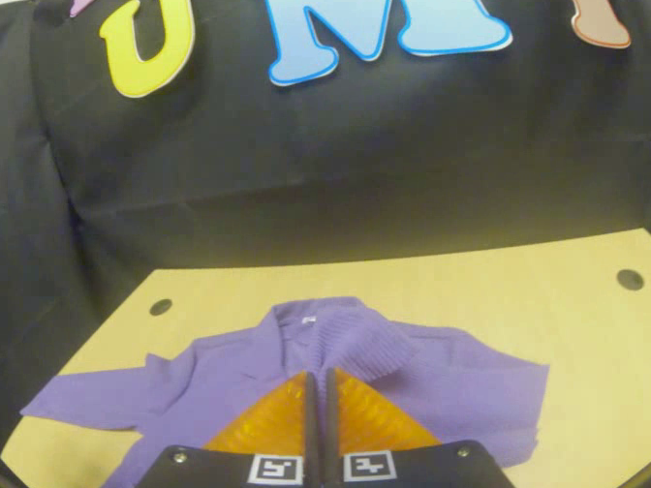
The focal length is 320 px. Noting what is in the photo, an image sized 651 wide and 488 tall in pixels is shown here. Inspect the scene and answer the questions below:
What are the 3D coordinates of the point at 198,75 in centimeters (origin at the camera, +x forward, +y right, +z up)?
(44.6, -22.8, 34.2)

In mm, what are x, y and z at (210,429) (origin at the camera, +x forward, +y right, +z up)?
(281, -130, -244)

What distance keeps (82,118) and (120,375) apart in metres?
0.665

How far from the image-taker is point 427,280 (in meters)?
0.479

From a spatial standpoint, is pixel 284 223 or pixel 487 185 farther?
pixel 284 223

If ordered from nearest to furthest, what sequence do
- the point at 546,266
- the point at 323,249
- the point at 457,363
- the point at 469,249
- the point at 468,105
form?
the point at 457,363, the point at 468,105, the point at 546,266, the point at 469,249, the point at 323,249

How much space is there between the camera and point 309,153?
474 millimetres

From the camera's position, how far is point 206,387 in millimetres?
361

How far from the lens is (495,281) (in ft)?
1.414

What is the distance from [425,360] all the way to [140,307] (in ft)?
1.887

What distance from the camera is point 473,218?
47.2 centimetres

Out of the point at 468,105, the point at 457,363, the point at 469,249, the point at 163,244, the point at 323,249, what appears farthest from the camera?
the point at 163,244

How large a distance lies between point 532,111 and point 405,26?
8.97 inches

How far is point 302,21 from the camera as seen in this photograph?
0.350 meters

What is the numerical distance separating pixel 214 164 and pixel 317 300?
0.337 meters

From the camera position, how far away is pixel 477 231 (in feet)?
1.592

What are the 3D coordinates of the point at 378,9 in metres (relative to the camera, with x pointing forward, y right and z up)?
(0.307, 0.076, 0.366)

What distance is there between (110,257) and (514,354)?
93.3cm

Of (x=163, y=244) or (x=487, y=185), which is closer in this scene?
(x=487, y=185)

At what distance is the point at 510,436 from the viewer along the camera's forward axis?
19.4cm

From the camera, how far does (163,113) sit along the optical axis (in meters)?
0.509

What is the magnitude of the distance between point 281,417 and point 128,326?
0.581 meters
